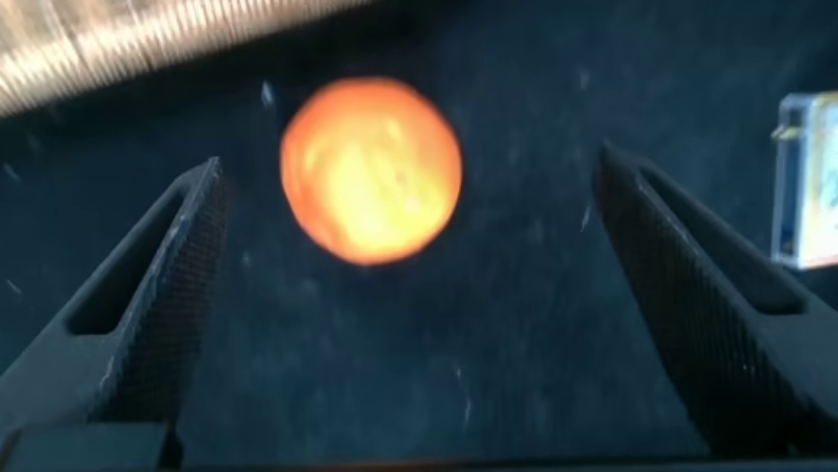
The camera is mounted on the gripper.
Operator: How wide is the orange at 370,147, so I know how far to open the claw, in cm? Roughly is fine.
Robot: approximately 7 cm
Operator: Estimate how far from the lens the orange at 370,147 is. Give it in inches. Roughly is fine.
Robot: approximately 7 in
